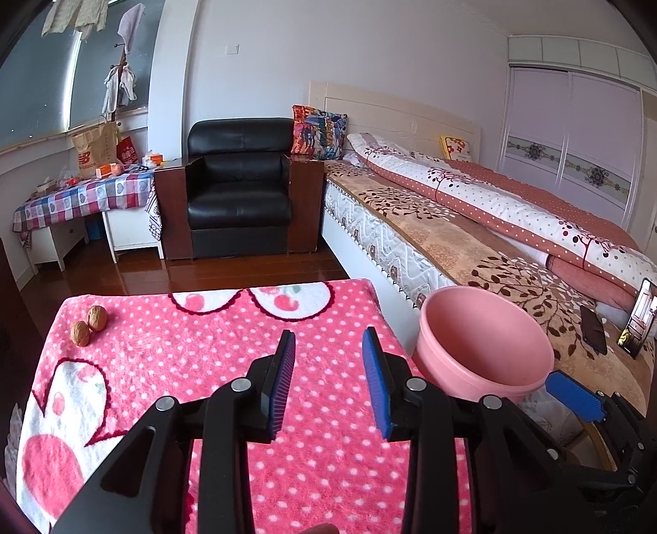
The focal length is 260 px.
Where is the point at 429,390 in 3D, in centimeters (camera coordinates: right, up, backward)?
(3.3, -4.0, -7.3)

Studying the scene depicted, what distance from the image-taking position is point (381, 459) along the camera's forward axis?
0.595ft

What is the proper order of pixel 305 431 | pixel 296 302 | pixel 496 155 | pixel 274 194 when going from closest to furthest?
1. pixel 305 431
2. pixel 296 302
3. pixel 274 194
4. pixel 496 155

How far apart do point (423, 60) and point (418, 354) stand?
2.48 m

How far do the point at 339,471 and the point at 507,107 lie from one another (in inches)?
136.92

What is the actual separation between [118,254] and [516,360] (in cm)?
195.3

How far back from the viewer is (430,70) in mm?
1704

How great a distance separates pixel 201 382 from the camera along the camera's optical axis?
9.15 inches

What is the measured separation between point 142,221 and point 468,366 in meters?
1.56

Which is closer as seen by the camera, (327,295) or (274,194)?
(327,295)

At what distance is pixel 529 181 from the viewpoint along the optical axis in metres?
2.08

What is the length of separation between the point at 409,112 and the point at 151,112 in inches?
79.46

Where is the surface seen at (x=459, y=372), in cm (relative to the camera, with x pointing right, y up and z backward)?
(14.0, -11.2, -23.4)

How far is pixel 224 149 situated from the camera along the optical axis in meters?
1.51

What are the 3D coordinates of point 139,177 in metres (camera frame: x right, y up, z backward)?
(-0.977, 0.468, -1.020)

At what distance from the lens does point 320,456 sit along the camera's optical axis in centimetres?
18.4

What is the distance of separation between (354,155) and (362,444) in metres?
1.72

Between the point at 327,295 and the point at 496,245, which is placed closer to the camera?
the point at 327,295

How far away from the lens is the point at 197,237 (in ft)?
4.13

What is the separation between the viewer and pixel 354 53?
1.52 m

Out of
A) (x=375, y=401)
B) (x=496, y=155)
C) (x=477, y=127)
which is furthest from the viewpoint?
(x=496, y=155)

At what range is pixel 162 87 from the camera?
121.3 centimetres

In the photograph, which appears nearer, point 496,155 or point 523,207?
point 523,207
